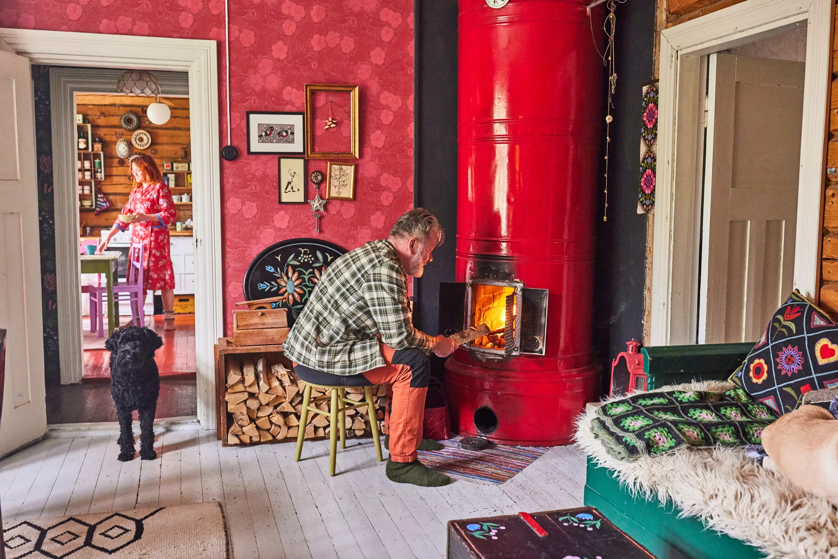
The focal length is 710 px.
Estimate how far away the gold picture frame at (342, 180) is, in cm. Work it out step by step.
Opposite edges: (341, 162), (341, 200)
Physical span ≈ 22.4 cm
Apparent span = 200 - 162 = 38 px
Distance = focal length · physical span / apparent span = 710 · 22.4 / 38 = 418.5 cm
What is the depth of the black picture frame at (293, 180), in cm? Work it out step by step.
Opposite edges: (292, 157), (292, 203)
Physical span ≈ 27.0 cm
Apparent span = 203 - 157 = 46 px
Distance = focal length · physical span / apparent span = 710 · 27.0 / 46 = 416.7 cm
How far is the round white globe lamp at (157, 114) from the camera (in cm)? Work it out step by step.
Opposite edges: (146, 112), (170, 112)
Physical span ≈ 25.3 cm
Apparent span = 170 - 146 = 24 px
Distance = focal length · physical span / apparent span = 710 · 25.3 / 24 = 748.5 cm
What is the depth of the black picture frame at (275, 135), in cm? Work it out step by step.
Opposite edges: (246, 132), (304, 132)
Physical span ≈ 32.7 cm
Apparent span = 304 - 246 = 58 px
Distance = focal length · physical span / apparent span = 710 · 32.7 / 58 = 400.3 cm
